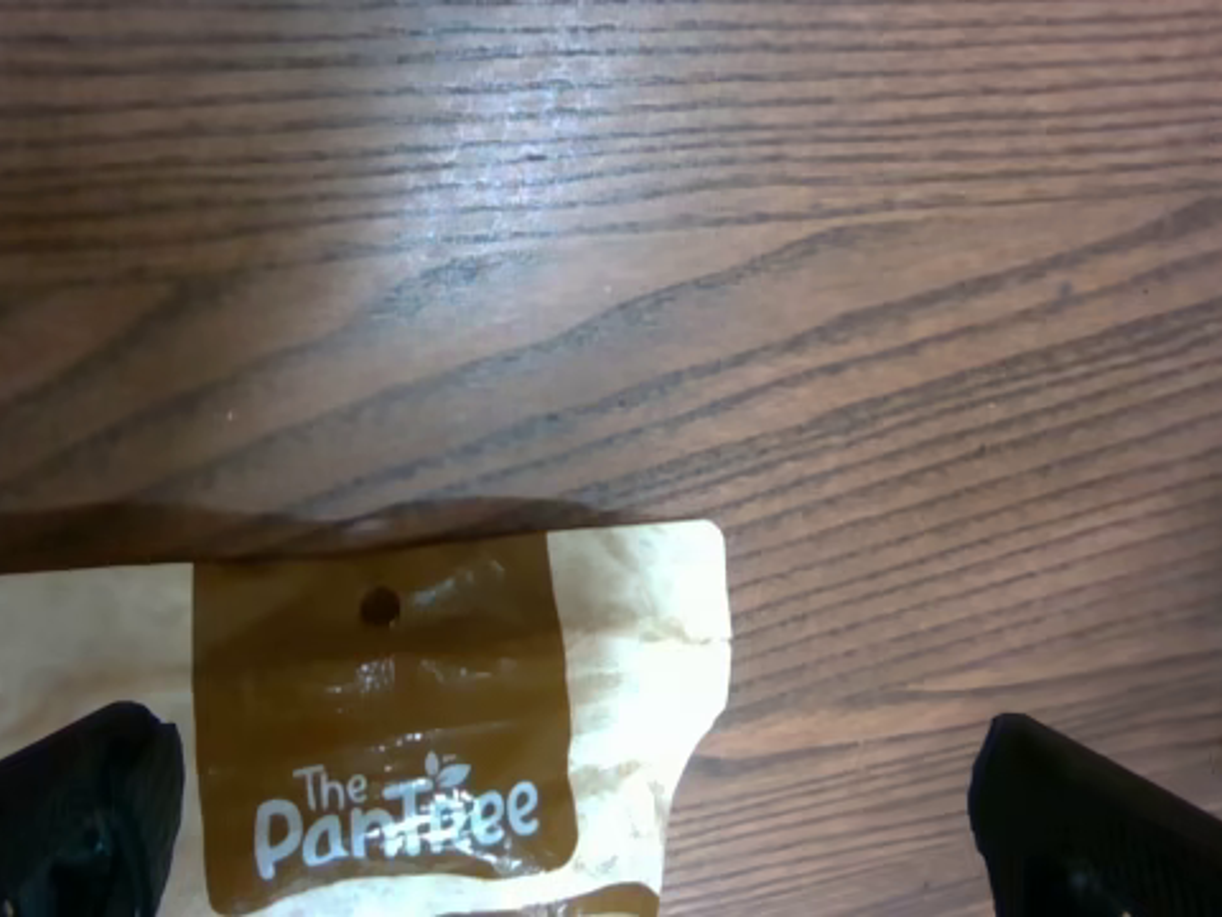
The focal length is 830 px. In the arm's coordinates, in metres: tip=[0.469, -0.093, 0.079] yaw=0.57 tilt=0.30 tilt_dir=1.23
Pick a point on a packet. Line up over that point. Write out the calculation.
Packet: at (441, 701)
Where the gripper would land: (461, 513)
Offset right in the image ≈ -0.008 m
Offset up in the image ≈ -0.028 m
Image right, in the arm's axes = (cos(yaw), sin(yaw)) = (cos(0.57), sin(0.57)) = (0.842, 0.540)
Image up, in the arm's axes = (-sin(yaw), cos(yaw)) = (-0.540, 0.842)
Move = offset right * image right + offset up * image up = -0.008 * (0.842, 0.540) + (-0.028) * (-0.540, 0.842) = (0.008, -0.028) m
New position = tip + move = (0.469, -0.093) + (0.008, -0.028) = (0.477, -0.121) m
Distance to move = sqrt(0.008^2 + (-0.028)^2) = 0.029 m
Already lined up (within 0.02 m)? 0.029 >= 0.02, so no
